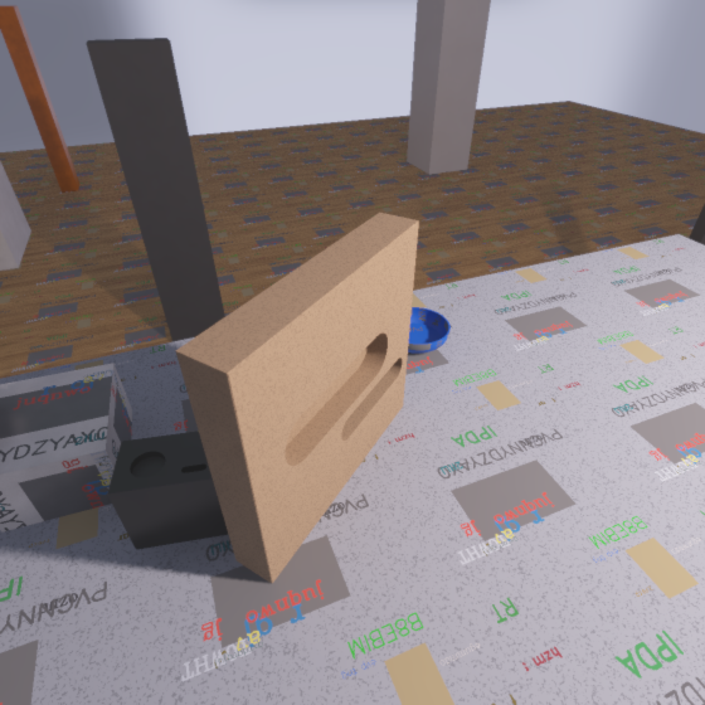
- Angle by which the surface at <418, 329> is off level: 2 deg
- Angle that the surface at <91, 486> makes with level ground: 90 deg
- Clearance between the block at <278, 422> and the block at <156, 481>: 12 millimetres
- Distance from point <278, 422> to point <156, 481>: 104 millimetres
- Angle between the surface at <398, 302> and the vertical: 0 deg
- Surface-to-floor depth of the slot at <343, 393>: 16 millimetres
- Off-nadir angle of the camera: 53 deg
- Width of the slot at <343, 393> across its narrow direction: 37 millimetres
